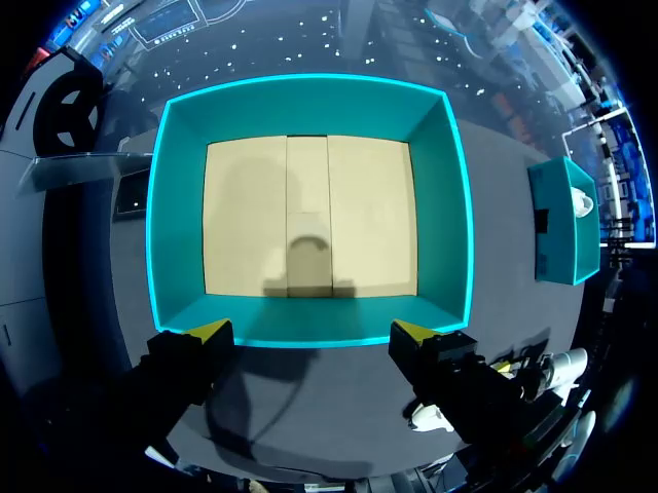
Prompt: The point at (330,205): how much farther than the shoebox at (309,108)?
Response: Approx. 7.8 cm

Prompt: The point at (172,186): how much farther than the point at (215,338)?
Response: Approx. 15.2 cm

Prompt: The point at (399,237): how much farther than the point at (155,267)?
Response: Approx. 13.6 cm

